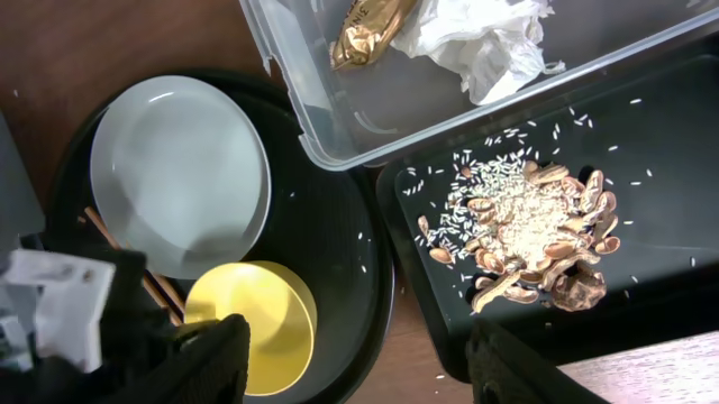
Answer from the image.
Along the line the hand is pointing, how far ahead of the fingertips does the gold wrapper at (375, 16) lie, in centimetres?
23.8 cm more.
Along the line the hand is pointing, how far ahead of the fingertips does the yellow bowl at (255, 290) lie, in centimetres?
20.2 cm more.
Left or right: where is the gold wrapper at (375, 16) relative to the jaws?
That's right.
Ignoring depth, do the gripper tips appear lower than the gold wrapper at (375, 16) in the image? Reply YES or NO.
YES.
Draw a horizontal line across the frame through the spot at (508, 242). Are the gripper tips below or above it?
The gripper tips appear below the spot at (508, 242) in the frame.
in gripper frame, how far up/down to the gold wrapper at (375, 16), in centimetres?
Move the gripper 8.5 cm up.
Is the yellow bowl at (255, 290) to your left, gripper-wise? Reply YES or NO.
YES
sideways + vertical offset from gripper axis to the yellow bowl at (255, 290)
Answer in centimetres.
Shift 9.5 cm left and 14.5 cm down.
